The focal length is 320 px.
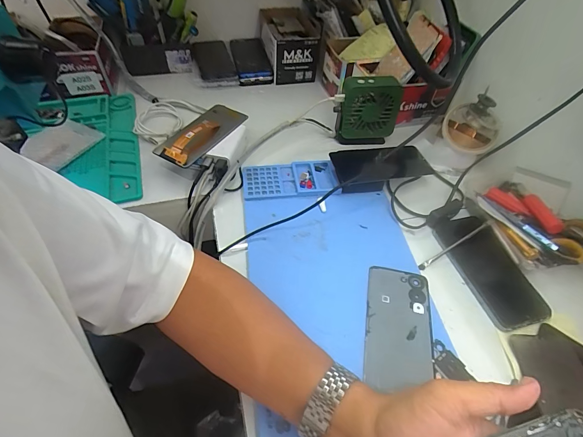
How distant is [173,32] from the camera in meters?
0.668

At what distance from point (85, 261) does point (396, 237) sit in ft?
1.197

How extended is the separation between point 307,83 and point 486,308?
1.809 ft

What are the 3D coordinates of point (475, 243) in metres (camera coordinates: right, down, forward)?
(0.265, 0.036, 0.454)

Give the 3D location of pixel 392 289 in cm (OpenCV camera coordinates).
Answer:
(12.5, 8.7, 38.9)

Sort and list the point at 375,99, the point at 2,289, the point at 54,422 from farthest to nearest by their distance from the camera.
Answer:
the point at 375,99 > the point at 54,422 > the point at 2,289

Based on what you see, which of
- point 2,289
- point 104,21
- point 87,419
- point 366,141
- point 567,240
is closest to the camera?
point 2,289

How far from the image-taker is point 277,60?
2.113ft

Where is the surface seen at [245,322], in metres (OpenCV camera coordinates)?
(-0.042, 0.096, 0.290)

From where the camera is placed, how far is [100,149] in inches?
20.65

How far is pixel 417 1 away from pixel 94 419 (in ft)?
2.623

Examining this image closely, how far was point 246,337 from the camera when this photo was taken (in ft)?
0.932

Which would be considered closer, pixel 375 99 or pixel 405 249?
pixel 405 249

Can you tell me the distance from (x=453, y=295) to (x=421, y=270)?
0.159 feet

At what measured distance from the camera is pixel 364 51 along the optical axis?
59.2 centimetres

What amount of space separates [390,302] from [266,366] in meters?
0.178

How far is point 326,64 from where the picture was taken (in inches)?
25.04

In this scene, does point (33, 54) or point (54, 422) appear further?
point (33, 54)

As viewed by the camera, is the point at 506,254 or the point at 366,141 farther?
the point at 366,141

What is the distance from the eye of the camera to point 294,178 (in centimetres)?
49.2

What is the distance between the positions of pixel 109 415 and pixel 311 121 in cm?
46.3

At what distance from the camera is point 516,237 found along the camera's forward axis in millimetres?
431

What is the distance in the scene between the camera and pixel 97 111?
1.935 ft
